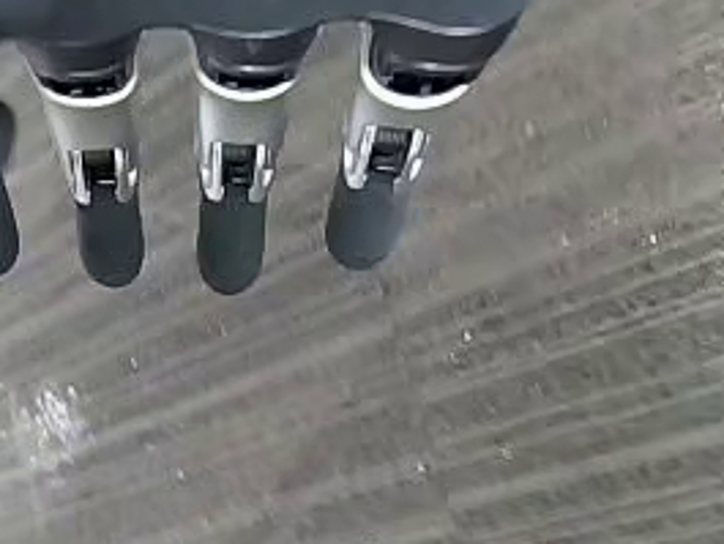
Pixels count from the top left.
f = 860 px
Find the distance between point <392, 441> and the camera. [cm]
68.3 cm.
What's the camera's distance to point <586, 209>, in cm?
64.9 cm.
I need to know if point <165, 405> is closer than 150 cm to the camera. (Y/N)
Y.
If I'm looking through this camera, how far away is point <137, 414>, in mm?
776 mm.
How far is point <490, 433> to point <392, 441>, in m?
0.074 m.
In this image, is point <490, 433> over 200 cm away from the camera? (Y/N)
N.
